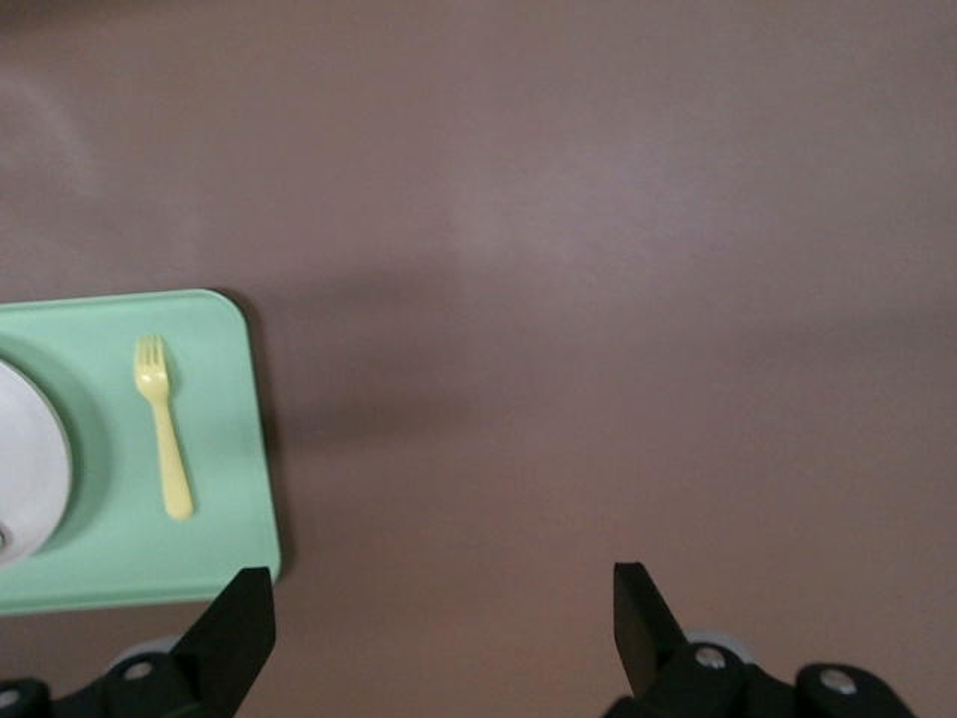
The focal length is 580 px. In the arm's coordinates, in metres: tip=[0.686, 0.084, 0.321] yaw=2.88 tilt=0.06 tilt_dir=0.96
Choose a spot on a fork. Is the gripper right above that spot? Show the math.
Fork: at (151, 374)
Spot straight below the gripper: (472, 369)
Gap right in the picture ≈ -0.262 m
Gap up in the picture ≈ -0.001 m
Picture right, in the arm's axes = (cos(yaw), sin(yaw)) = (cos(2.88), sin(2.88)) = (-0.966, 0.259)
Picture up, in the arm's axes = (-sin(yaw), cos(yaw)) = (-0.259, -0.966)
Move = gap right · picture right + gap up · picture up = -0.262 · (-0.966, 0.259) + (-0.001) · (-0.259, -0.966) = (0.253, -0.067) m
New position = tip + move = (0.686, 0.084) + (0.253, -0.067) = (0.939, 0.017) m
Length of the move = √(0.253² + (-0.067)²) = 0.262 m
Lined up (within 0.02 m)? 0.262 ≥ 0.02, so no
